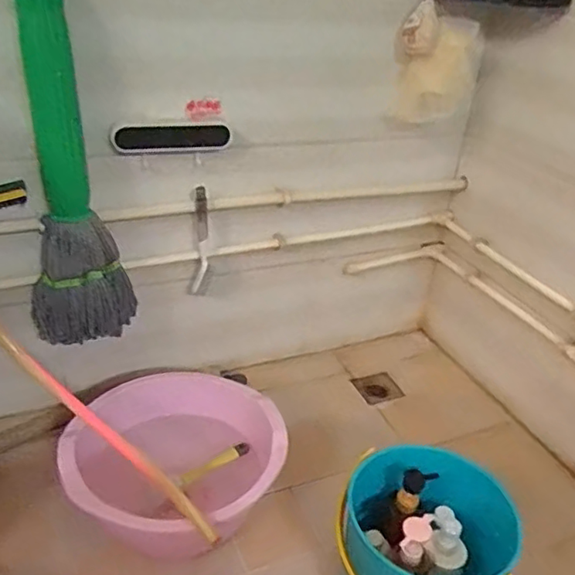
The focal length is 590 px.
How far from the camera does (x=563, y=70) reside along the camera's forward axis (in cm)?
127.6

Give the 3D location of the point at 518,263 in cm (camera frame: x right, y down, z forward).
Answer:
(59.9, -6.1, 152.6)

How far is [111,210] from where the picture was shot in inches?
44.89

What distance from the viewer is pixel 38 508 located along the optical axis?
1117mm

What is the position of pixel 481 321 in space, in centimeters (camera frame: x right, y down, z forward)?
(53.4, 9.5, 162.0)

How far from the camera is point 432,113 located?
4.205 ft

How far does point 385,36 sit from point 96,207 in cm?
72.0

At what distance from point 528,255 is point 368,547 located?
946 millimetres

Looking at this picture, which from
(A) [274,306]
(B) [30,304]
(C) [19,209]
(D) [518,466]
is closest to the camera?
(C) [19,209]

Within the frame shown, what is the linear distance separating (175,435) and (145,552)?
23.0cm

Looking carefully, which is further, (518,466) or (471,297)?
(471,297)

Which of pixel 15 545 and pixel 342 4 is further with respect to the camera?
pixel 342 4

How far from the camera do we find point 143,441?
1.21 meters

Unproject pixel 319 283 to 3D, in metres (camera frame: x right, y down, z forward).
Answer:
(0.081, -0.011, 1.483)

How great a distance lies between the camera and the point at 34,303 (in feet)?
3.76

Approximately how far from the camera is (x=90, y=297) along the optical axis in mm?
1127

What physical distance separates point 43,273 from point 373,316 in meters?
0.86

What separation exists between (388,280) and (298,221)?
0.34 meters

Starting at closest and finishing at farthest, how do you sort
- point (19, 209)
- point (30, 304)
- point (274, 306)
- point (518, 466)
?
1. point (19, 209)
2. point (30, 304)
3. point (518, 466)
4. point (274, 306)

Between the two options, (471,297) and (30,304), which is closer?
(30,304)

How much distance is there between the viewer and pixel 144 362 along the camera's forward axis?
138.6cm

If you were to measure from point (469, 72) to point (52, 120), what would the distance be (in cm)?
82.6

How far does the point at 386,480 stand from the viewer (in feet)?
3.24
